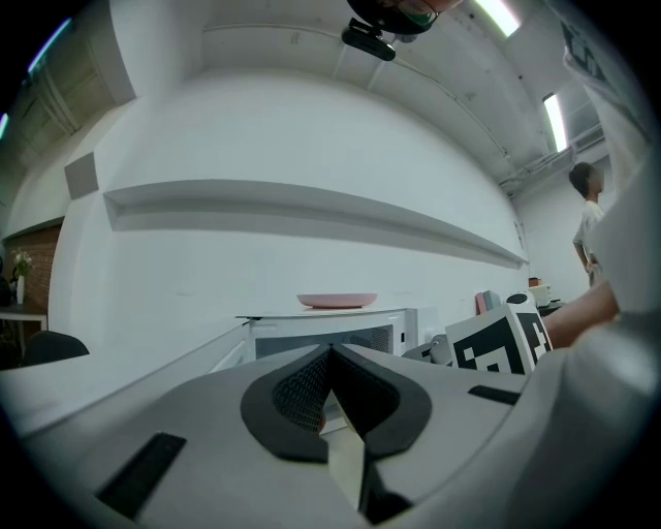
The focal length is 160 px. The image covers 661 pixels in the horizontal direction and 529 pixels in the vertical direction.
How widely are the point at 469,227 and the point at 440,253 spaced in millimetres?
347

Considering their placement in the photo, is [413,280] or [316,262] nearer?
[316,262]

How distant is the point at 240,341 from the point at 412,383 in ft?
0.553

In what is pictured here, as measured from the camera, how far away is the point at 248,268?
2.037ft

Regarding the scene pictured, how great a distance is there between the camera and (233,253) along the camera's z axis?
613 millimetres

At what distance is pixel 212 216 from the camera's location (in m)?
0.608

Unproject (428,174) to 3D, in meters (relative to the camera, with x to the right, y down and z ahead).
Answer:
(0.706, -0.657, 0.920)

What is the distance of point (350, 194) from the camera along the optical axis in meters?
0.649

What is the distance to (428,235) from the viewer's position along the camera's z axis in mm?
996

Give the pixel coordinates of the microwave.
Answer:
(332,335)

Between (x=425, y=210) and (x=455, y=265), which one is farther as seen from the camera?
(x=455, y=265)

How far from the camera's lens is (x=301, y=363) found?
0.079 metres

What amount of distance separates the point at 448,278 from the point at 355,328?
1087mm

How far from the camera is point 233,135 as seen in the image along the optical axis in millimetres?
545

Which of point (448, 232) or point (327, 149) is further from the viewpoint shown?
point (448, 232)

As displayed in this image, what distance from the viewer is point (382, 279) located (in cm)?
80.2

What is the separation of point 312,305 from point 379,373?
34.8 centimetres

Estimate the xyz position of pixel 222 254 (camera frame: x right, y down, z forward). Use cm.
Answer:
(-46.5, -4.5, 59.7)
